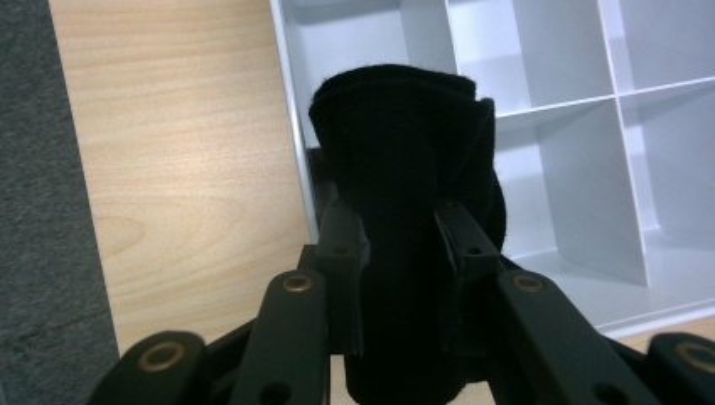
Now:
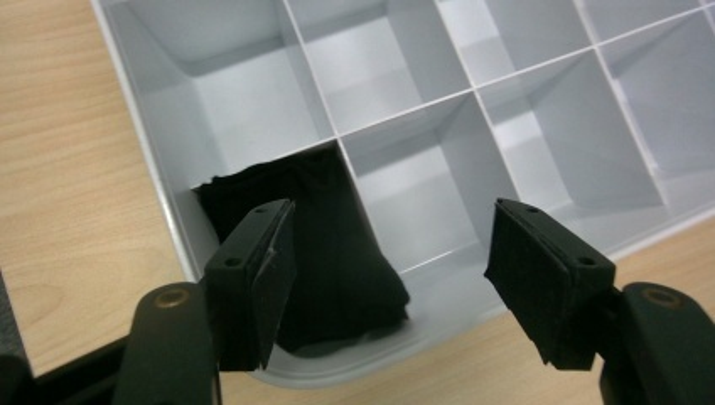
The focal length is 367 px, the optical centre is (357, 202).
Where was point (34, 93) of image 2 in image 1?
[137, 19]
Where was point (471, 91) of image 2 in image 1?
[611, 98]
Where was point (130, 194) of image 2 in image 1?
[220, 141]
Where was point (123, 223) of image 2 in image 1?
[210, 170]
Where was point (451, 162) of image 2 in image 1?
[550, 164]
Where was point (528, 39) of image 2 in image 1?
[665, 44]
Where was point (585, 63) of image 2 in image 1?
out of view
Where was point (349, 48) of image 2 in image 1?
[466, 22]
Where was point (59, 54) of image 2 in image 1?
out of view
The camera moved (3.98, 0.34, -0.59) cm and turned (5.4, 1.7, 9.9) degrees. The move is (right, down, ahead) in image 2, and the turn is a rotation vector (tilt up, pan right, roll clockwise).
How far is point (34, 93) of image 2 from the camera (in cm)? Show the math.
Same point in image 1: (137, 19)
Lens distortion: small
Corrected for the turn = (137, 19) rotated by (-5.4, -1.7, -9.9) degrees = (105, 97)
Disparity in x = 105 - 34 = 71 px
Pixels from centre = 105 - 357 = -252 px
Depth = (focal length * move right - pixels from centre * move ahead) / disparity = (367 * 3.98 - (-252) * (-0.59)) / 71 = (1460.66 - 148.68) / 71 = 1311.98 / 71 = 18.5 cm
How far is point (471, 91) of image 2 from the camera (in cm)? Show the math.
Same point in image 1: (611, 98)
Lens distortion: small
Corrected for the turn = (611, 98) rotated by (-5.4, -1.7, -9.9) degrees = (571, 97)
Disparity in x = 571 - 471 = 100 px
Pixels from centre = 571 - 357 = 214 px
Depth = (focal length * move right - pixels from centre * move ahead) / disparity = (367 * 3.98 - 214 * (-0.59)) / 100 = (1460.66 - (-126.26)) / 100 = 1586.92 / 100 = 15.9 cm
